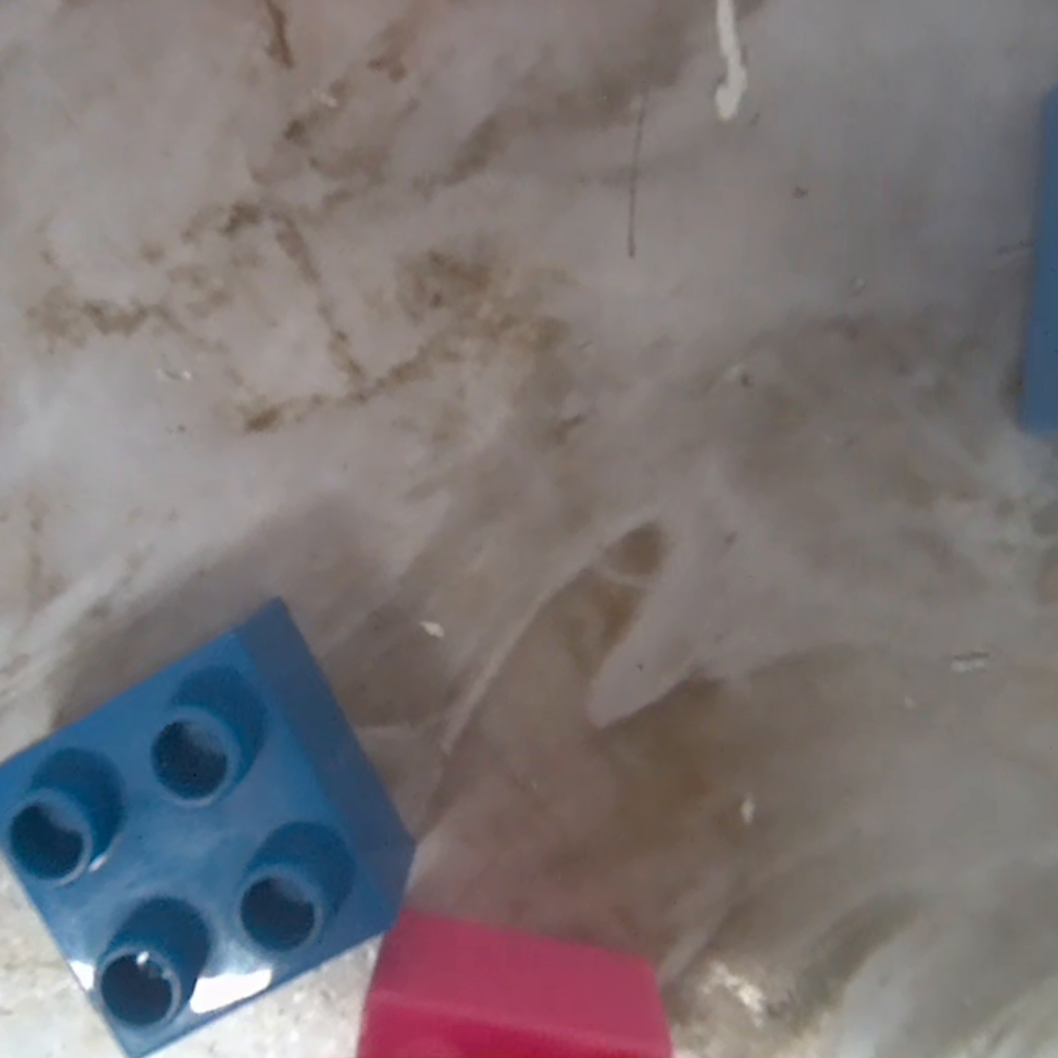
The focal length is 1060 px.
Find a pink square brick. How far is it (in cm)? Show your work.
Location: (480, 996)
Endpoints: (373, 984), (665, 1017)
Span in pixels = sqrt((665 - 373)^2 + (1017 - 984)^2) = 294 px
True span: about 3.1 cm
Depth = focal length * true span / span in pixels = 1060 * 3.1 / 294 = 11.2 cm
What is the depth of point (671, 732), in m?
0.118
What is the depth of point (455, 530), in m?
0.115
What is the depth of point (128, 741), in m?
0.102
